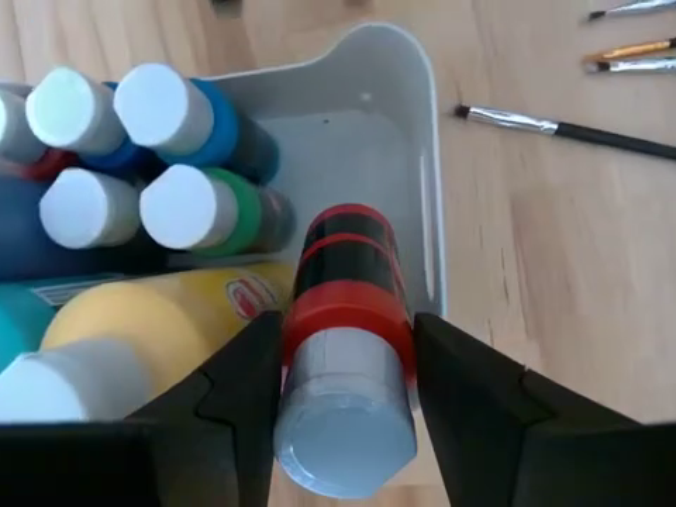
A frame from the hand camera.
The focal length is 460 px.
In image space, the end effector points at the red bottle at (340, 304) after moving up.
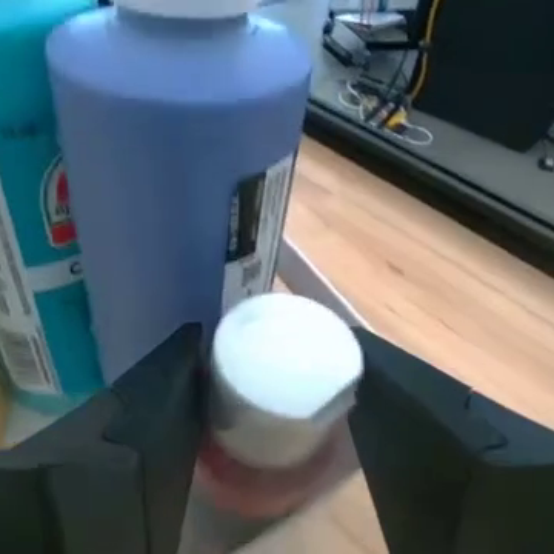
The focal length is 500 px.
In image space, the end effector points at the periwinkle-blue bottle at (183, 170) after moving up.
